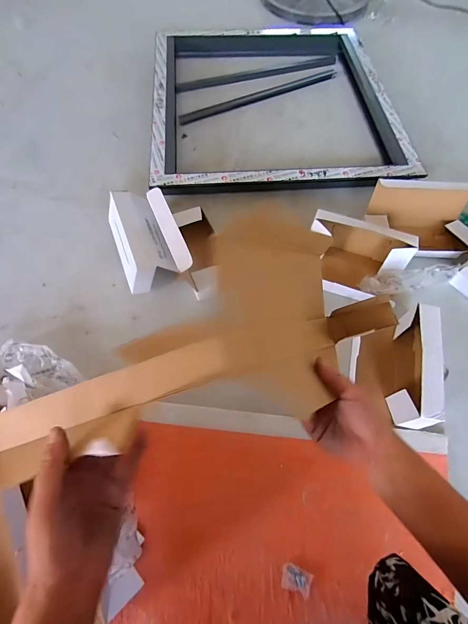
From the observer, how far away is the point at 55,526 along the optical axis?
9.88 inches

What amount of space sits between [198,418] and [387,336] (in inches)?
16.61

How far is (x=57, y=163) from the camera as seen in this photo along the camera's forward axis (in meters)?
0.89

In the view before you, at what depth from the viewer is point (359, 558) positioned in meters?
0.49

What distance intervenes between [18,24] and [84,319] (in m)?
1.33

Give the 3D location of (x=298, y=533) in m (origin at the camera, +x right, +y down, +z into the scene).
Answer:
(0.103, 0.355, 0.514)

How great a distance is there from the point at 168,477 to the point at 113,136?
3.005 feet

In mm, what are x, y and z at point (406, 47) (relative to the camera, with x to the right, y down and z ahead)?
(693, -1065, 1292)

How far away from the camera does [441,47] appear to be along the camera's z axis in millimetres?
1220

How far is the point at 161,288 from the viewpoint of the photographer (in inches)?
26.91

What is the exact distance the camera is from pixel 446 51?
3.968 feet

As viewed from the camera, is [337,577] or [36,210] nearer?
[337,577]

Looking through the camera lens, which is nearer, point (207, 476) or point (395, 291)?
point (207, 476)

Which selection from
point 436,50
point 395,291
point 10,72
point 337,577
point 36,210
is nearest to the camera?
point 337,577

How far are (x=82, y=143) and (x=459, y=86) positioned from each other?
4.253 ft

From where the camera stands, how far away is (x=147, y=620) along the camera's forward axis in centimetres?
46.0

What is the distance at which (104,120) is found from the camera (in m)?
0.95

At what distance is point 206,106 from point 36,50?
668mm

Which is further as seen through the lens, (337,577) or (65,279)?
(65,279)

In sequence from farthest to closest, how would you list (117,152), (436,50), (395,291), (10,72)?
(436,50), (10,72), (117,152), (395,291)

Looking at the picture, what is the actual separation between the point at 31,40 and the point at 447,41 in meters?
1.55

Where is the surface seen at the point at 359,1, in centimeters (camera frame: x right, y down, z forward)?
(49.4, -122.4, 126.6)

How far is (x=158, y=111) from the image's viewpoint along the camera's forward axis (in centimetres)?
91.2
